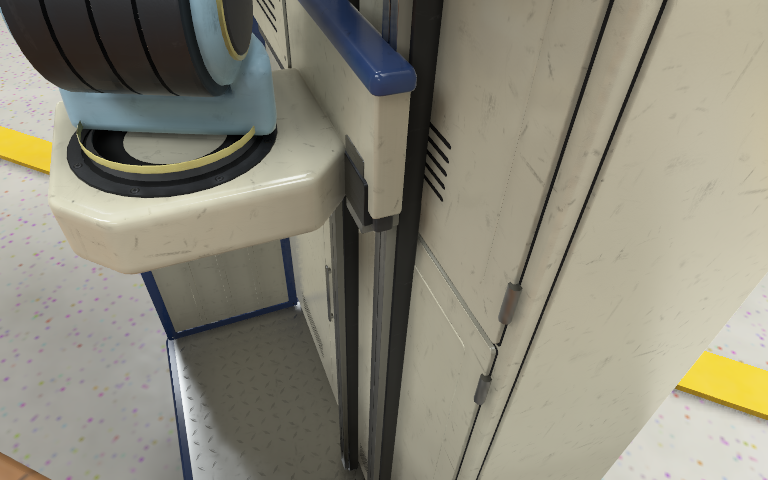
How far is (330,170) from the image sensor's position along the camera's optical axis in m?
0.367

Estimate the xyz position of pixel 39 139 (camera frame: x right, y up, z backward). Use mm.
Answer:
(-1407, 410, -2116)

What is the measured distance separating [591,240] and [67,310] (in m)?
1.643

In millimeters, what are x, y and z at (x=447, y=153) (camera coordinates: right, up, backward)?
(42, 57, -343)

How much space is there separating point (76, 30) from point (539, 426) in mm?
437

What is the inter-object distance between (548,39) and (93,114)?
30.5cm

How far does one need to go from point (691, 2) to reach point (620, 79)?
0.034 m

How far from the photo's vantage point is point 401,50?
314mm

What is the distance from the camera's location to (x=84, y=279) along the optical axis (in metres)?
1.616

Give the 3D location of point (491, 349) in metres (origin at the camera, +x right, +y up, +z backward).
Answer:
(0.074, -0.075, -0.357)

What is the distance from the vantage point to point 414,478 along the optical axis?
637mm

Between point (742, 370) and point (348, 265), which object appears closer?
point (348, 265)

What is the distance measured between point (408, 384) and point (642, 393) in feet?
0.761

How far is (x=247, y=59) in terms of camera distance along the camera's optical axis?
34.3 cm

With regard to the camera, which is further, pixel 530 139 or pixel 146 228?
pixel 146 228

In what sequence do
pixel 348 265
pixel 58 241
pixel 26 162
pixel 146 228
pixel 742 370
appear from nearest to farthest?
1. pixel 146 228
2. pixel 348 265
3. pixel 742 370
4. pixel 58 241
5. pixel 26 162

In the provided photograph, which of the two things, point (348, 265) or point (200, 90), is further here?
point (348, 265)

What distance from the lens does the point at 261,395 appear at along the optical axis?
1.176m

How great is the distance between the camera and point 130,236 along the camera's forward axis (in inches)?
12.70

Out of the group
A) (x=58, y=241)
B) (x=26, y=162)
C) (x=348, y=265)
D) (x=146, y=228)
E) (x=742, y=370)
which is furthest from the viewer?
(x=26, y=162)

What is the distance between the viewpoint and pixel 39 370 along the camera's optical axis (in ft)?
4.532

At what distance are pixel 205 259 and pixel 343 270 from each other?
2.025ft

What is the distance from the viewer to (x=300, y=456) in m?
1.079
